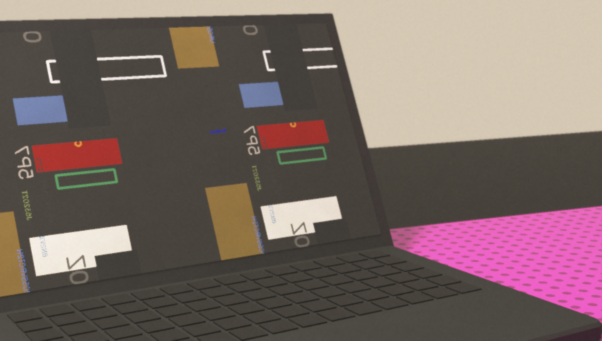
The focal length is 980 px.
camera to the laptop located at 213,195 distance pls
(in inches) Answer: 26.0in
i need the depth for the spot at pixel 463,302
(in inches) Answer: 23.0in
Which is more close to camera, the spot at pixel 11,340 or the spot at pixel 166,114? Answer: the spot at pixel 11,340
